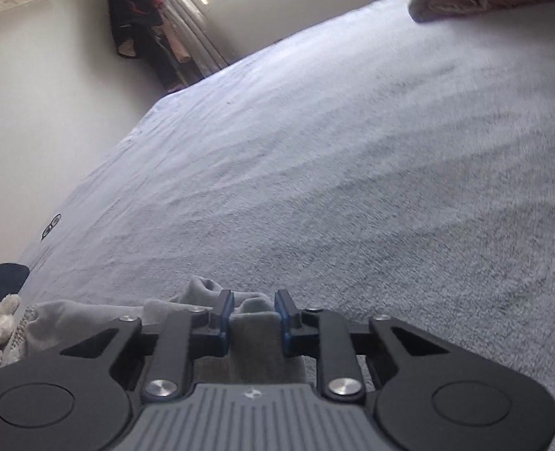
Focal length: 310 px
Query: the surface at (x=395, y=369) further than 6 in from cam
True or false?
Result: false
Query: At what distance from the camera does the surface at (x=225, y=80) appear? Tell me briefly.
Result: About 43.5 in.
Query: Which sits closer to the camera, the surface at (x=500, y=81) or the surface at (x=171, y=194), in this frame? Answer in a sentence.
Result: The closer one is the surface at (x=500, y=81).
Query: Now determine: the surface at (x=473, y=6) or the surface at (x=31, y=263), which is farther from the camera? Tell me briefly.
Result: Probably the surface at (x=31, y=263).
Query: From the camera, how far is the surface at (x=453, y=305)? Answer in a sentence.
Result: The depth is 5.6 in.
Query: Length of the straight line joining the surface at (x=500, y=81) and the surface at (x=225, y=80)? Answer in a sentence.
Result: My estimate is 41.3 in.
